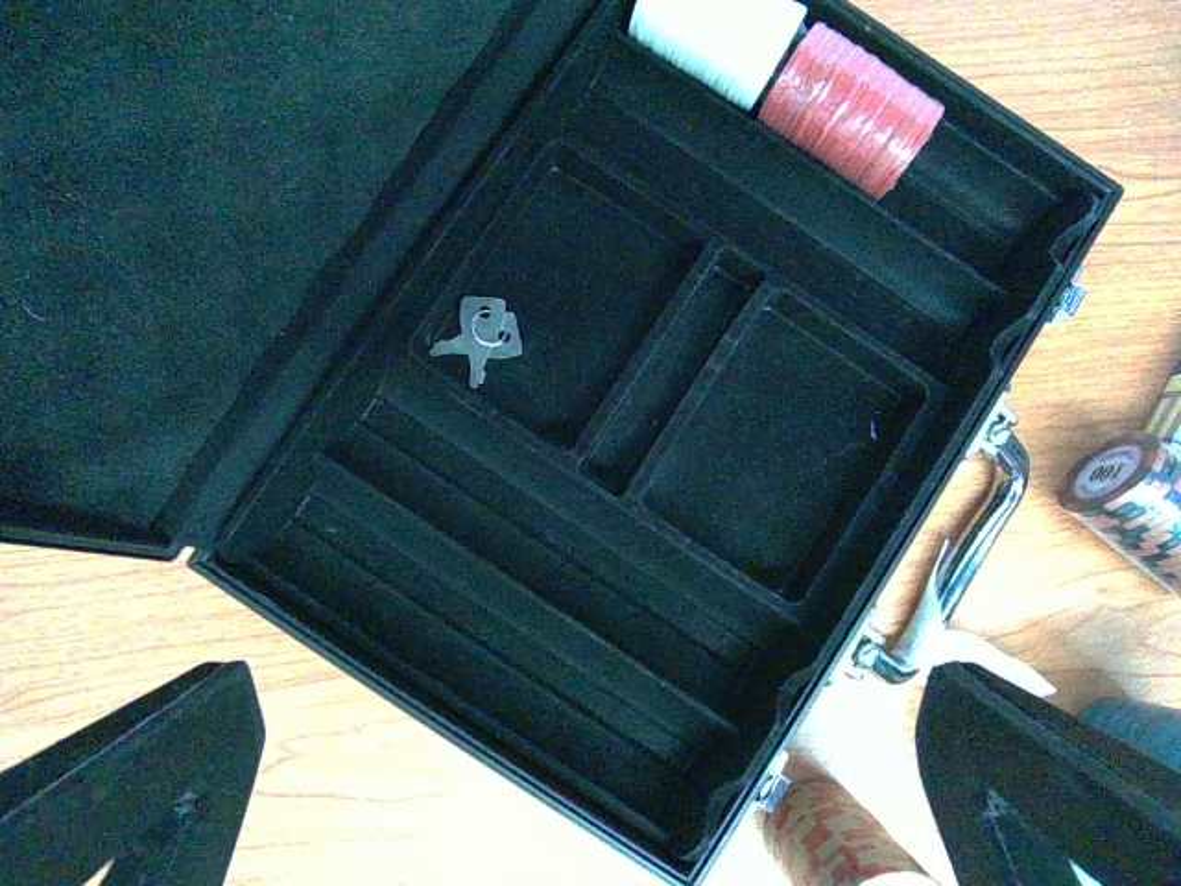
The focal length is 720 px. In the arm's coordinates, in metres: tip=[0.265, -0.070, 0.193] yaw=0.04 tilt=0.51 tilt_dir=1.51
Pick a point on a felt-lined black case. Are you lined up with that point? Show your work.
Felt-lined black case: pixel (604, 562)
Where the gripper would land: (563, 578)
Gap right in the picture ≈ 0.014 m
Gap up in the picture ≈ 0.006 m
Picture right, in the arm's axes = (cos(yaw), sin(yaw)) = (cos(0.04), sin(0.04)) = (0.999, 0.040)
Picture up, in the arm's axes = (-sin(yaw), cos(yaw)) = (-0.040, 0.999)
Move = gap right × picture right + gap up × picture up = 0.014 × (0.999, 0.040) + 0.006 × (-0.040, 0.999) = (0.014, 0.007) m
Target = tip + move = (0.265, -0.070) + (0.014, 0.007) = (0.279, -0.063) m
Distance to move = √(0.014² + 0.007²) = 0.016 m
Lined up (within 0.02 m)? 0.016 < 0.02, so yes
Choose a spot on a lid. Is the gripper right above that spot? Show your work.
Lid: pixel (203, 194)
Where the gripper would land: (563, 578)
Gap right in the picture ≈ -0.097 m
Gap up in the picture ≈ 0.107 m
Picture right, in the arm's axes = (cos(yaw), sin(yaw)) = (cos(0.04), sin(0.04)) = (0.999, 0.040)
Picture up, in the arm's axes = (-sin(yaw), cos(yaw)) = (-0.040, 0.999)
Move = gap right × picture right + gap up × picture up = -0.097 × (0.999, 0.040) + 0.107 × (-0.040, 0.999) = (-0.101, 0.103) m
Target = tip + move = (0.265, -0.070) + (-0.101, 0.103) = (0.164, 0.033) m
Distance to move = √((-0.101)² + 0.103²) = 0.144 m
Lined up (within 0.02 m)? 0.144 ≥ 0.02, so no
